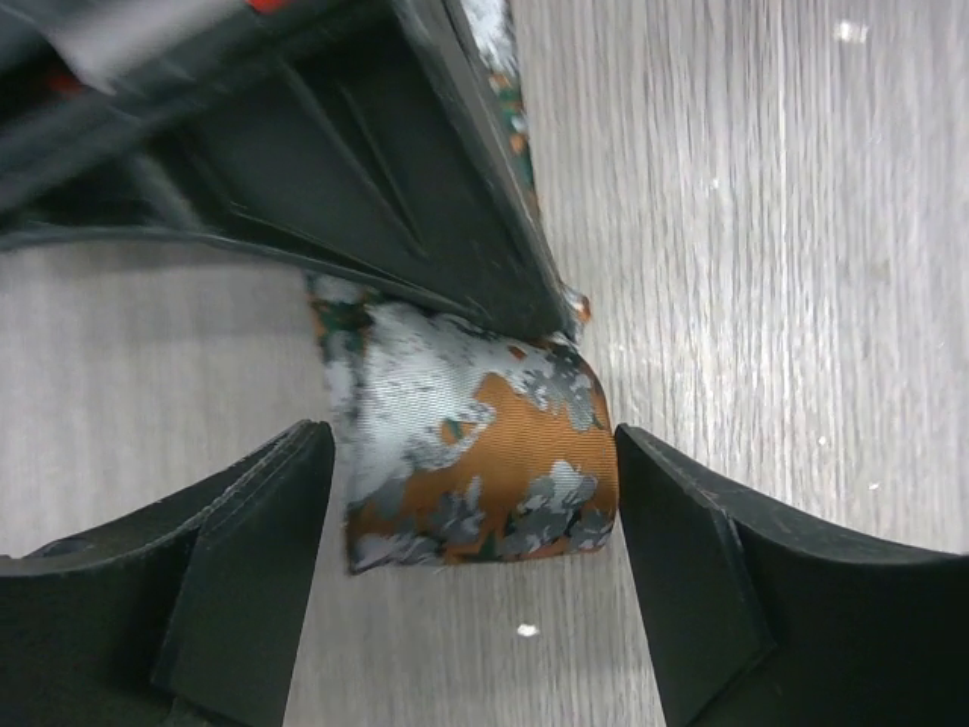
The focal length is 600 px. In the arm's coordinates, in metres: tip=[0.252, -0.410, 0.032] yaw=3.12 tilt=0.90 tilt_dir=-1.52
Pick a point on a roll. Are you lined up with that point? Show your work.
Roll: at (468, 455)
Going straight down, the gripper lands at: (472, 439)
Error right in the picture ≈ 0.001 m
Error up in the picture ≈ -0.001 m
Picture right, in the arm's axes = (cos(yaw), sin(yaw)) = (cos(3.12), sin(3.12)) = (-1.000, 0.022)
Picture up, in the arm's axes = (-sin(yaw), cos(yaw)) = (-0.022, -1.000)
Move = error right · picture right + error up · picture up = 0.001 · (-1.000, 0.022) + (-0.001) · (-0.022, -1.000) = (-0.001, 0.001) m
New position = tip + move = (0.252, -0.410) + (-0.001, 0.001) = (0.251, -0.409) m
Distance to move = √((-0.001)² + 0.001²) = 0.001 m
Lined up (within 0.02 m)? 0.001 < 0.02, so yes
